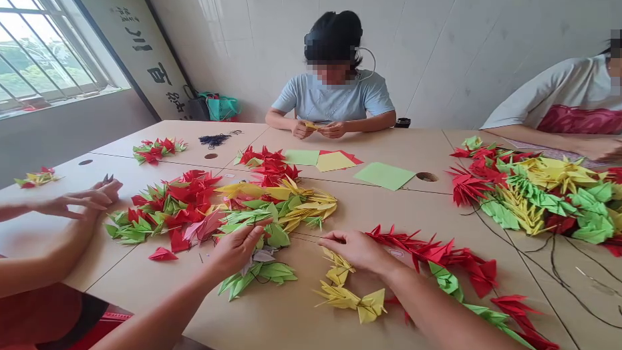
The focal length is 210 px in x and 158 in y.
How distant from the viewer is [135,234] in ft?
1.326

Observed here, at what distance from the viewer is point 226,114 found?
198.0 cm

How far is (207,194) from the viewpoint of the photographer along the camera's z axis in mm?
524

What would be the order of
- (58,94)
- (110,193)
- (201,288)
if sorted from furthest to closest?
(58,94) → (110,193) → (201,288)

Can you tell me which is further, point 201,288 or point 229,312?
point 229,312

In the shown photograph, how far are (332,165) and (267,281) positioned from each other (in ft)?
1.604

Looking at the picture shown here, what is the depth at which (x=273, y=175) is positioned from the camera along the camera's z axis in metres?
0.560

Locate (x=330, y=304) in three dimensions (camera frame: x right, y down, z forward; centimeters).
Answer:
(2.9, 25.7, 31.3)

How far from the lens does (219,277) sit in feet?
0.880

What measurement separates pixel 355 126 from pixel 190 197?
26.57 inches

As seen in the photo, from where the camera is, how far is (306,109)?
3.414 feet

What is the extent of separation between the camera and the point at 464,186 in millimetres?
585

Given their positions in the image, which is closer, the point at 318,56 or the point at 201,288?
the point at 201,288

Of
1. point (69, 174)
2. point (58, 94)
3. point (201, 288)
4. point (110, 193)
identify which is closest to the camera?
point (201, 288)

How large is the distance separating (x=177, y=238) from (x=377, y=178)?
55.1cm

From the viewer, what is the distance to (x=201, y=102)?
6.405ft

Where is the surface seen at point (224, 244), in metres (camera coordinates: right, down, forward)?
(-0.132, 0.142, 0.298)

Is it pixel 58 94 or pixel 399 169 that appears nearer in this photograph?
pixel 399 169

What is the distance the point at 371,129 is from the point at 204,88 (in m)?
1.909

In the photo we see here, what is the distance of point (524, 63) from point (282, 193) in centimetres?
213.0

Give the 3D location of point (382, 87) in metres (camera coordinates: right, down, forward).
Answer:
(0.276, -0.470, 0.960)

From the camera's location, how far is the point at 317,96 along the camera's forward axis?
1.004 meters

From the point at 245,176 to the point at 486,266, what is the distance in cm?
56.0
